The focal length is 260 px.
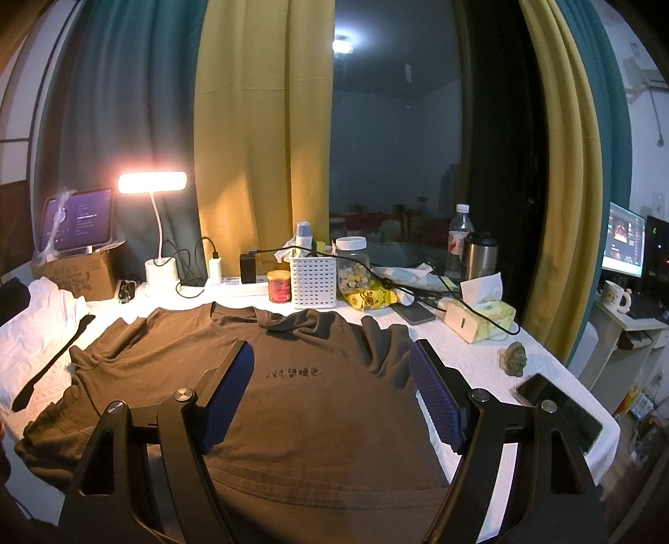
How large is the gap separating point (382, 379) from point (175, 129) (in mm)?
678

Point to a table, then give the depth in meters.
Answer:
(481, 355), 0.368 meters

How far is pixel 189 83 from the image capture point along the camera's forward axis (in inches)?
17.28

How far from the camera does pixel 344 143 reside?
2.430 feet

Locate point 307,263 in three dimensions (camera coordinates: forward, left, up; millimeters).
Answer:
(519, 49, 18)

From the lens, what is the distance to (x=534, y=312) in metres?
0.555

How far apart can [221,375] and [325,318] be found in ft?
1.218

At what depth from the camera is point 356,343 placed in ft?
1.302

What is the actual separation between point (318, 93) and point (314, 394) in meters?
0.541

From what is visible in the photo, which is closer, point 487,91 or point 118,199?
point 118,199

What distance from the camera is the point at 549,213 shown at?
490 millimetres

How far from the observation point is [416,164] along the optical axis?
848 mm

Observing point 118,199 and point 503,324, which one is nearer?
point 503,324

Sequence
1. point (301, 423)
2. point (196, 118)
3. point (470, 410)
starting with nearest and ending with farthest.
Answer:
point (470, 410), point (301, 423), point (196, 118)

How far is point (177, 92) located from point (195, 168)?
0.720 ft

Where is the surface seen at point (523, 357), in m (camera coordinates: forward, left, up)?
(0.296, -0.291, -0.128)

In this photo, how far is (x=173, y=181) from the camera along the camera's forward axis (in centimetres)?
44.6

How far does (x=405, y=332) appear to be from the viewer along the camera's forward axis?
434 millimetres
